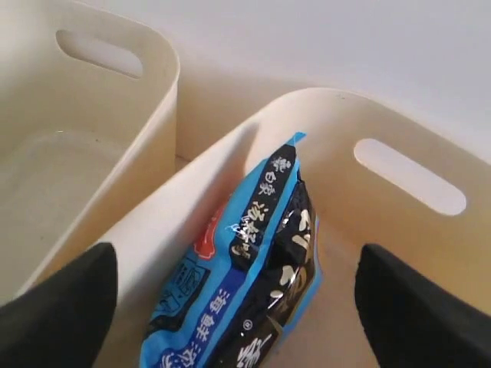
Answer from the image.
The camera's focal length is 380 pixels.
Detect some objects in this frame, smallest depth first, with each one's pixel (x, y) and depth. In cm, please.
1. blue black snack packet: [237, 293]; 18.7 cm
2. beige plastic bin: [355, 207]; 29.1 cm
3. beige plastic bin: [82, 142]; 36.5 cm

